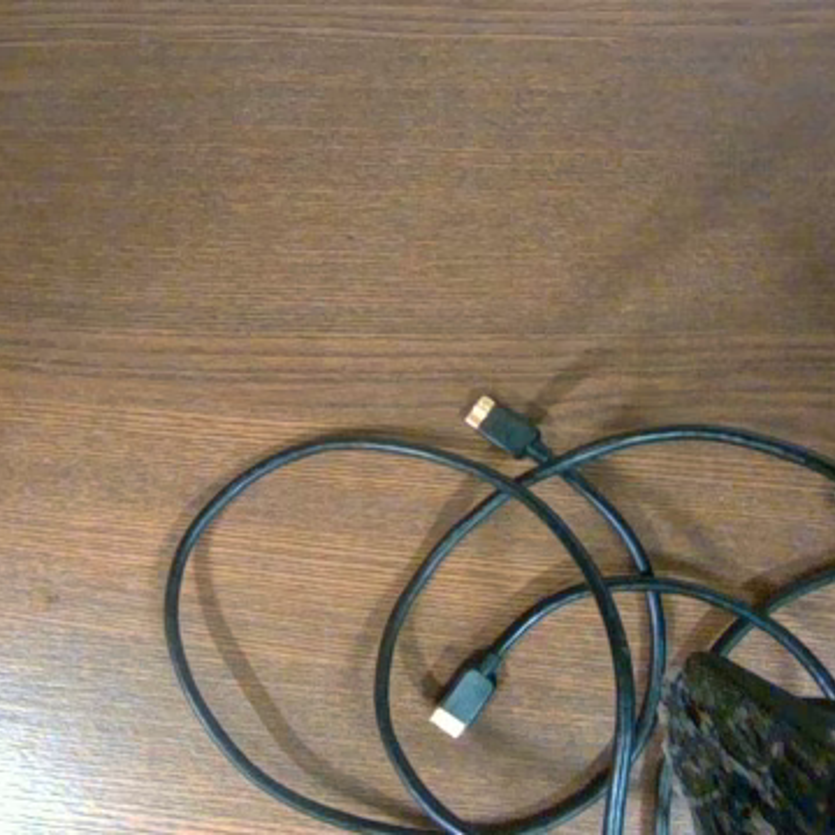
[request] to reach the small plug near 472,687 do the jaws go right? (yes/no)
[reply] Yes
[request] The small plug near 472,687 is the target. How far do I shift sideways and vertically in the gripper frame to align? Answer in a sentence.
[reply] The gripper should go 0.055 m to the right and 0.141 m down.
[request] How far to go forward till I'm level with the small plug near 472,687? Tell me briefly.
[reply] Something like 0.137 m.
